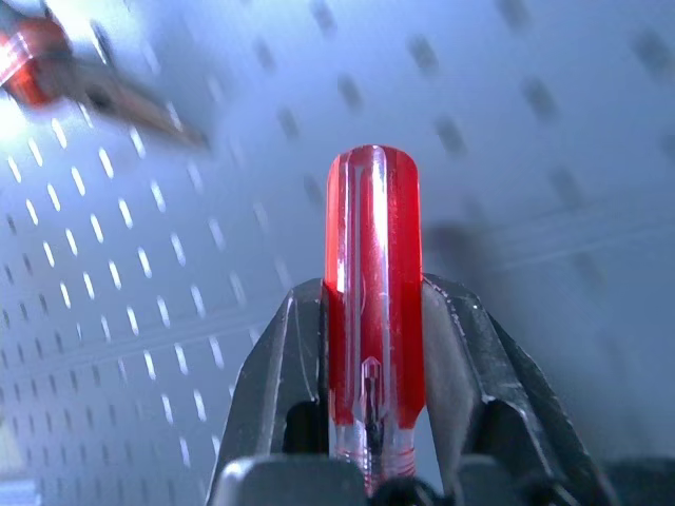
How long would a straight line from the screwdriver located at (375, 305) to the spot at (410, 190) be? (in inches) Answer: 1.2 inches.
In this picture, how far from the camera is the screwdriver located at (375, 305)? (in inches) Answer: 3.6 inches.
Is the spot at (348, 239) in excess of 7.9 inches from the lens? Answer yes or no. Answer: No.
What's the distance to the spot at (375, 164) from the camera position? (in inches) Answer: 4.1 inches.
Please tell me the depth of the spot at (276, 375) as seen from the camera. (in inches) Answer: 2.6 inches.
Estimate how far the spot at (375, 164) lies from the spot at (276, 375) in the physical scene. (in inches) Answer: 2.4 inches.
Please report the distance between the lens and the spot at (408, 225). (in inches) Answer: 4.0 inches.
